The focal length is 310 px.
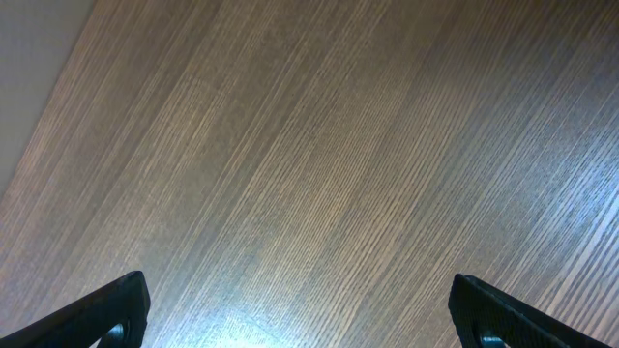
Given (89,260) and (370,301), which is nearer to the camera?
(370,301)

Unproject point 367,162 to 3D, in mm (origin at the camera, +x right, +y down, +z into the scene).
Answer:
(53, -9, 274)

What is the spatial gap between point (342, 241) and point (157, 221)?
0.18m

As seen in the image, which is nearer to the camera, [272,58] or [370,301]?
[370,301]

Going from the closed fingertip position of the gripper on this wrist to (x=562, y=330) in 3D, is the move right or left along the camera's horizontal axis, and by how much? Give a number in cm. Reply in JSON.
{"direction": "right", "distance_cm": 5.1}

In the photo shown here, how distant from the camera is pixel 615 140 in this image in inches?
9.39

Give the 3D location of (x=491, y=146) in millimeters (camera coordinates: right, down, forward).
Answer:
(151, -22, 255)

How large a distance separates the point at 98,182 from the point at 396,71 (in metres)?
0.32

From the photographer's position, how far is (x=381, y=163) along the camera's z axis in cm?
27.1

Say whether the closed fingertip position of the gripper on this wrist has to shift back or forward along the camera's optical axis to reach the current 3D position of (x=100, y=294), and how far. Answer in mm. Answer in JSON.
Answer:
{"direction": "back", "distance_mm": 21}

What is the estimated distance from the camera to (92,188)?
0.33 m

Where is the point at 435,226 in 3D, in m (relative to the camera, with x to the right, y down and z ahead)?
(0.107, 0.045, 0.259)

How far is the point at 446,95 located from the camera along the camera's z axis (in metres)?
0.27

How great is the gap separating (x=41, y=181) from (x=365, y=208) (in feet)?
1.14

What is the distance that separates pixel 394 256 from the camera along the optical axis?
0.26 metres

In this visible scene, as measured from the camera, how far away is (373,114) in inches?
10.84

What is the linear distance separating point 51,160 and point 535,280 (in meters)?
0.48

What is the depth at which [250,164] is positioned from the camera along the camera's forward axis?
0.29 m

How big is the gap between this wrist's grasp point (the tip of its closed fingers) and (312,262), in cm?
18.7

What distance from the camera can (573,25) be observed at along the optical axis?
0.25 m

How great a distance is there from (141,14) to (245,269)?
286mm

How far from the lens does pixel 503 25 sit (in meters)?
0.26

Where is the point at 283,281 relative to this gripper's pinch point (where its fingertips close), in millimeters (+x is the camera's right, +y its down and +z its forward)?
(-20, 63, 186)

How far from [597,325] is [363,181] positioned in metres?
0.20

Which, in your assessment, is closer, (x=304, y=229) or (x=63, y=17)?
(x=304, y=229)
